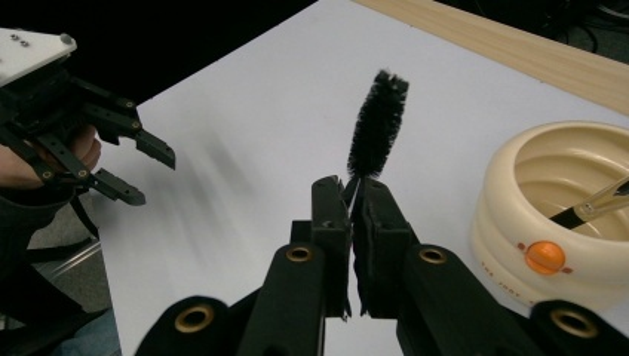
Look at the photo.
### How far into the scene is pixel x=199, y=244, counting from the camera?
34.1 cm

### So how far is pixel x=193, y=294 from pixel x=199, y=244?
5.4 cm

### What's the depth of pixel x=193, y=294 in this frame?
30.7 cm

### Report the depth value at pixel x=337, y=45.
48.6 cm

